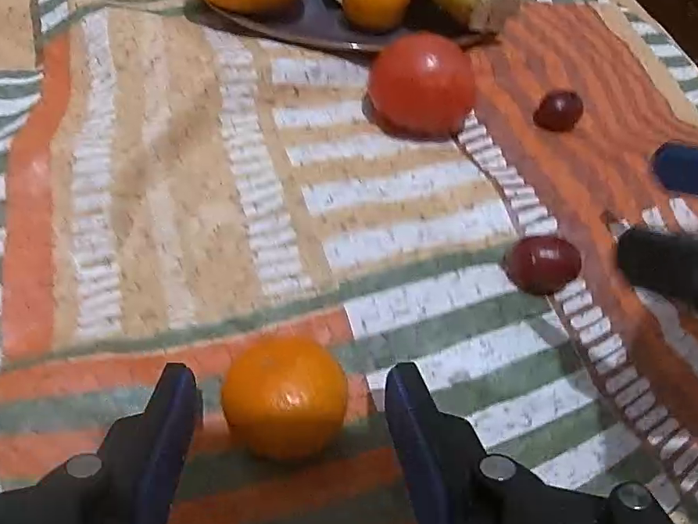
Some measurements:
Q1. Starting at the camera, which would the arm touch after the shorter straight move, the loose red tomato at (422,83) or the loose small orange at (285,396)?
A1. the loose small orange

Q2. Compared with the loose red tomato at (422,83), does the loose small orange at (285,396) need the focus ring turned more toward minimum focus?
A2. yes

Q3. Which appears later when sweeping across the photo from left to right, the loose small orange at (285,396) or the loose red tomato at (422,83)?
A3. the loose red tomato

